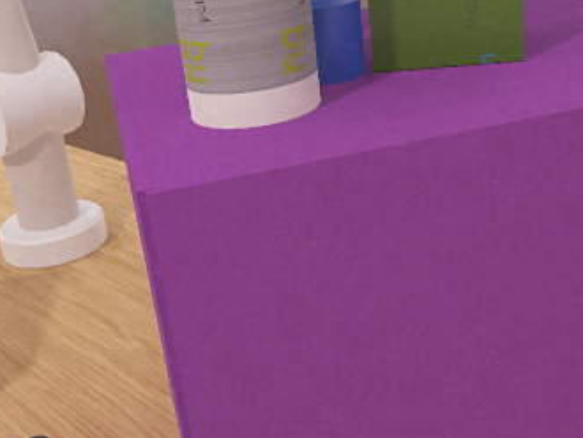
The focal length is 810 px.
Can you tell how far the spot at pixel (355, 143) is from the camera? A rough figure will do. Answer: roughly 12 inches
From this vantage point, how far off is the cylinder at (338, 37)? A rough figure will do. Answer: roughly 15 inches
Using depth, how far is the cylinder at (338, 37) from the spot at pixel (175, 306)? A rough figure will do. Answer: roughly 6 inches
